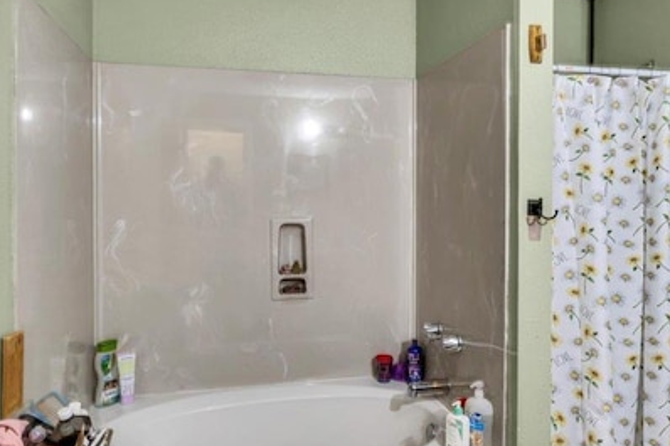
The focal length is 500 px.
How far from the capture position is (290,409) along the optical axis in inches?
83.0

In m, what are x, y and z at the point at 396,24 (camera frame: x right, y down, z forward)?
(0.28, -0.90, 2.22)

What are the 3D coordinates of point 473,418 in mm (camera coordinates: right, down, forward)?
(447, 623, 1608)

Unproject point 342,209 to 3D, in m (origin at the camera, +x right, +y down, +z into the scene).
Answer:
(0.04, -0.06, 2.24)

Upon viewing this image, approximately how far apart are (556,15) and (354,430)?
212cm

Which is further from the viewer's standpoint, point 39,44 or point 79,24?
point 79,24

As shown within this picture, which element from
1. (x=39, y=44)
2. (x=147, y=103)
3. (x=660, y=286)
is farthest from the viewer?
(x=147, y=103)

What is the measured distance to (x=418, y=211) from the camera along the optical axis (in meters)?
2.27

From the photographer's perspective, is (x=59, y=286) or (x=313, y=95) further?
(x=313, y=95)

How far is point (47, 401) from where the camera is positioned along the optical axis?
1376 millimetres

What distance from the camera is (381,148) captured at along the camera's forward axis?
2.26 m

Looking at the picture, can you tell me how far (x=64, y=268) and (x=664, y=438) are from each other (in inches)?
82.4

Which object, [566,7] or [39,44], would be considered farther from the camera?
[566,7]

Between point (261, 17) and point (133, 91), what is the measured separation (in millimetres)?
615

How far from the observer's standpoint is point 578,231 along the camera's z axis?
65.0 inches

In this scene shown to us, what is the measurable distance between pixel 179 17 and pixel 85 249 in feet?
3.30

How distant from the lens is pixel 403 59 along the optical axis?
2.24 metres

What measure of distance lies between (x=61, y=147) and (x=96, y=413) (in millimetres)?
1013

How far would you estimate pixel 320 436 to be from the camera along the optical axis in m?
2.12

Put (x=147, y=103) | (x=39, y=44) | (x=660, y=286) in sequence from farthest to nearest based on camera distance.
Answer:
1. (x=147, y=103)
2. (x=660, y=286)
3. (x=39, y=44)

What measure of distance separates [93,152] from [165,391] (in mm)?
1024

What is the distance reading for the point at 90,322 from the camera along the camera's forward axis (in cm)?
199

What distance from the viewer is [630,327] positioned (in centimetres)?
170
